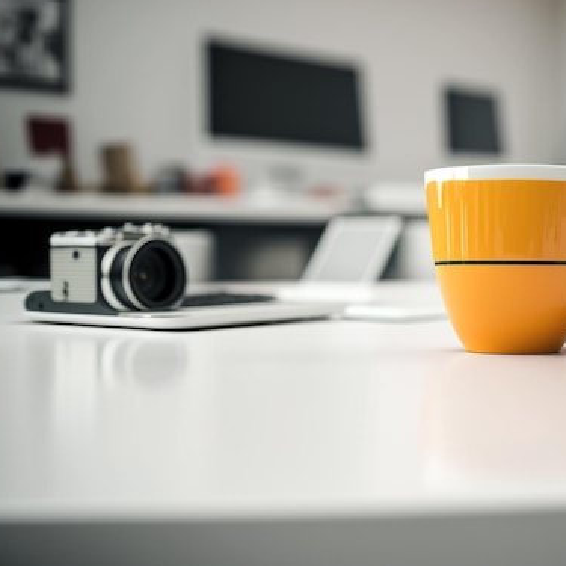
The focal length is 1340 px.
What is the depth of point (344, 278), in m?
1.261
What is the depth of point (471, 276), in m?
0.785
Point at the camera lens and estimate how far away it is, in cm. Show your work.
Location: (148, 275)
Edge pixels: (110, 275), (184, 276)
Apparent size = √((184 − 110)² + (276 − 275)²) = 74 px
Actual size ≈ 5.1 cm
Distance = focal length × actual size / apparent size = 1340 × 5.1 / 74 = 92.4 cm
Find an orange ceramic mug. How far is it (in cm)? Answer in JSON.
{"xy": [524, 252], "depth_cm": 77.6}
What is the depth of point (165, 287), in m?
0.941
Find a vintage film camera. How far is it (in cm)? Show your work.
Location: (116, 269)
Edge pixels: (52, 270), (184, 269)
Apparent size = √((184 − 52)² + (270 − 269)²) = 132 px
Actual size ≈ 9.0 cm
Distance = focal length × actual size / apparent size = 1340 × 9.0 / 132 = 91.4 cm
